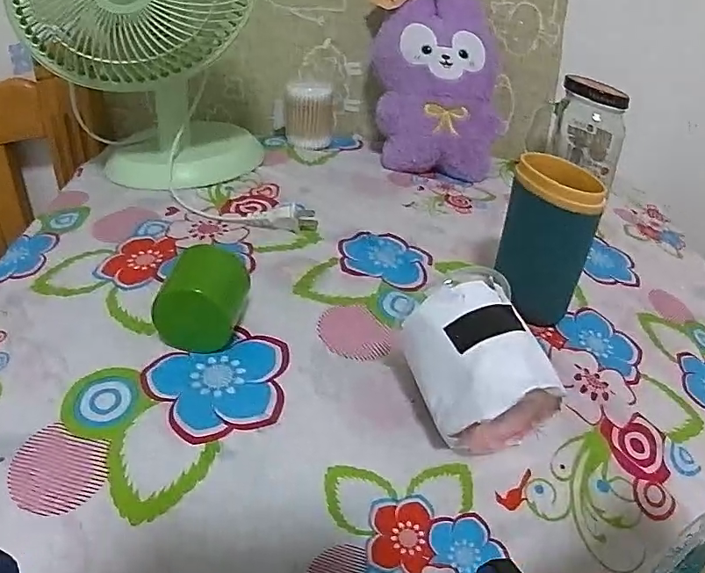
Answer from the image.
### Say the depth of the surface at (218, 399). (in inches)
Looks like 11.3 in.

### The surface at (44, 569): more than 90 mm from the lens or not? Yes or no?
Yes.

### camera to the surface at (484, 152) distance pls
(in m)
Estimated at 0.577 m.

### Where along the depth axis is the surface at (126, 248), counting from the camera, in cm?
I'd estimate 41.7 cm.

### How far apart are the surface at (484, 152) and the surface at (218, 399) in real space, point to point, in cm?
Estimated: 42.2 cm.

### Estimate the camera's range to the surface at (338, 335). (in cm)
The camera is 34.3 cm from the surface at (338, 335).

